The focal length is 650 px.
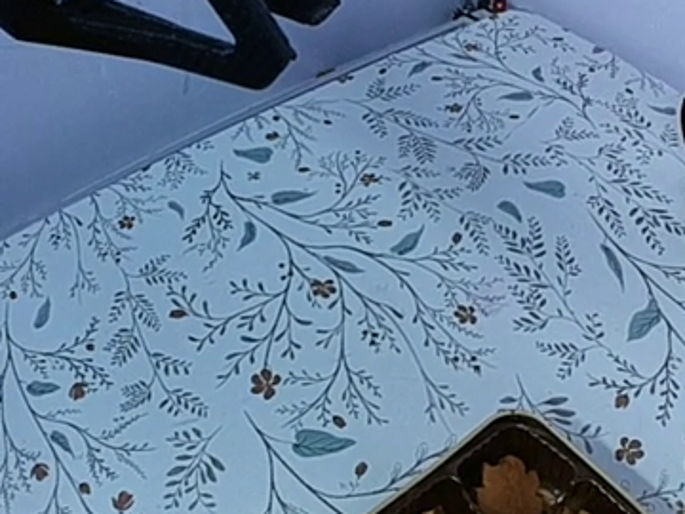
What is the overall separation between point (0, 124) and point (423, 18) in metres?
0.455

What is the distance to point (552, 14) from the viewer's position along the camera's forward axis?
63.9cm

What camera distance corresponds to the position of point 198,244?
443mm

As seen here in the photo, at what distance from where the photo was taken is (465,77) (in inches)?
22.14

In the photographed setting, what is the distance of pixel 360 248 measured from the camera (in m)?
0.430

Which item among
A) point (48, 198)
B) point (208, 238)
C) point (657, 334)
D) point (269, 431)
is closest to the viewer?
point (269, 431)

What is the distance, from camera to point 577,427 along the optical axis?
33.1 cm

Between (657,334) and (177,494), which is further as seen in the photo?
(657,334)

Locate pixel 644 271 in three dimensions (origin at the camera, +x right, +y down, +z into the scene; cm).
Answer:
(20.1, 0.9, 40.0)

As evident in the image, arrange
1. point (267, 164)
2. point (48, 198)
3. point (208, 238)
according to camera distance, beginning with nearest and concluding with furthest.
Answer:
point (208, 238) < point (267, 164) < point (48, 198)

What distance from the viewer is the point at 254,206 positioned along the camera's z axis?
1.526 ft

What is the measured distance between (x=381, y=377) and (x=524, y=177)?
0.655ft

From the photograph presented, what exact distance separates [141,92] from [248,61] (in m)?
0.414

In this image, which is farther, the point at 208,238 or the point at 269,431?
the point at 208,238

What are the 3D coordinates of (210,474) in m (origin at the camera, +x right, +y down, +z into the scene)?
(-0.070, 0.116, 0.327)

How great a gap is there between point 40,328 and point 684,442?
0.404 m

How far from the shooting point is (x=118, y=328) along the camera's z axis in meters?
0.396

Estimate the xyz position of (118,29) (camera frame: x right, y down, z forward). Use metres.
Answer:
(-0.061, -0.062, 0.163)

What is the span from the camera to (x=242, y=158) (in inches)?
19.76

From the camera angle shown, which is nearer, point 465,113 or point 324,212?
point 324,212

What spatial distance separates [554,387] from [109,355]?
10.52 inches

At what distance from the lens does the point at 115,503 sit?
316 mm

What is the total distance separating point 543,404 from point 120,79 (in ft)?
1.388
